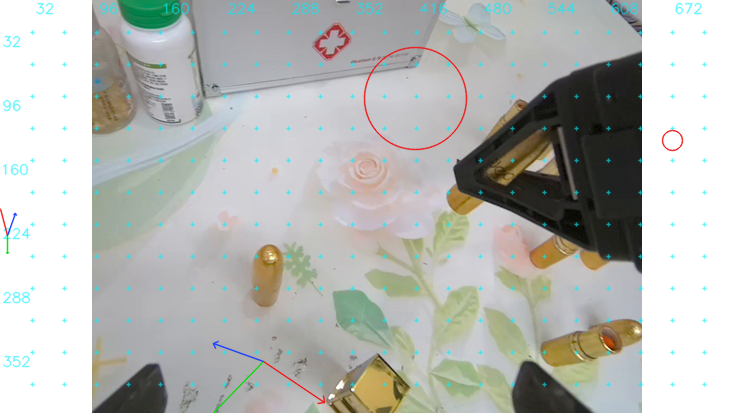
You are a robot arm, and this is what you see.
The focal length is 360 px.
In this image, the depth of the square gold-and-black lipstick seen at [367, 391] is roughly eighteen centimetres.
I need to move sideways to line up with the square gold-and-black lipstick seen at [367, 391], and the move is one centimetre to the right.
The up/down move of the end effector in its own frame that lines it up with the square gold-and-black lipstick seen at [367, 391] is eight centimetres down.
